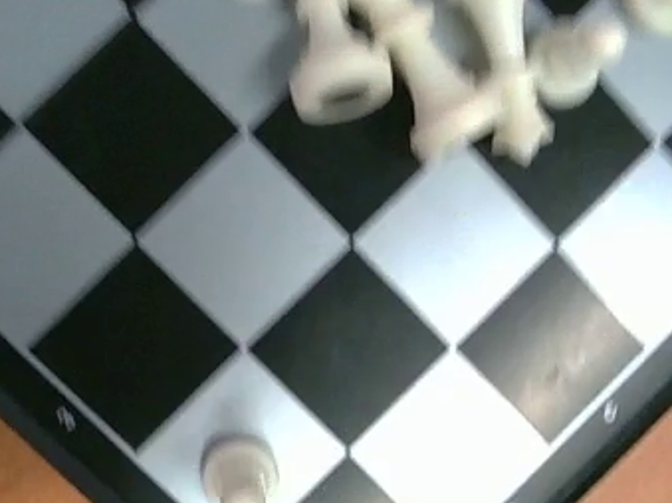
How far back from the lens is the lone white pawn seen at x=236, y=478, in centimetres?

15.1

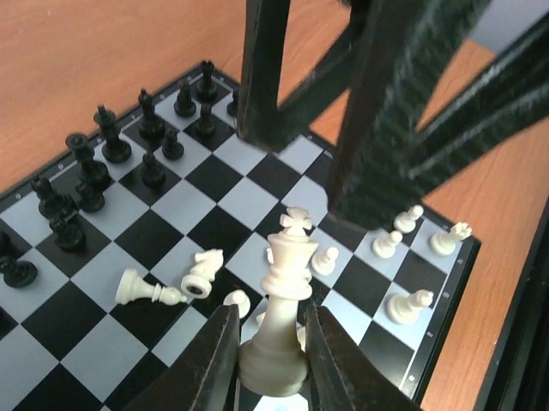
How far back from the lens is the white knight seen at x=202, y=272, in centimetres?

19.8

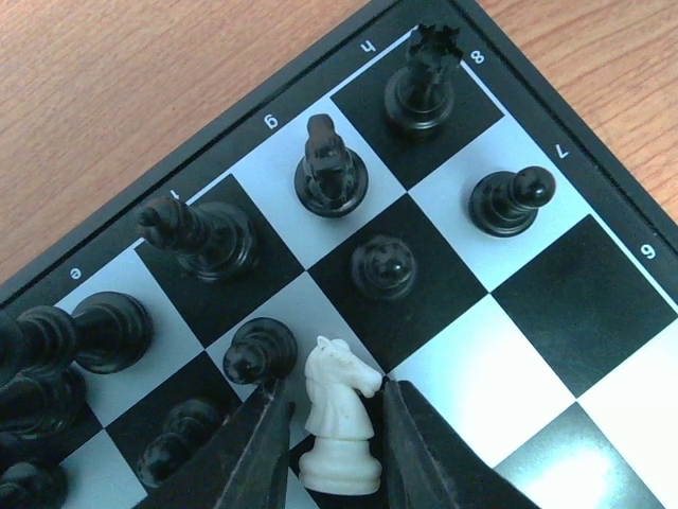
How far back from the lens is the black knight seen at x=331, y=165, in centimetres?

7.3

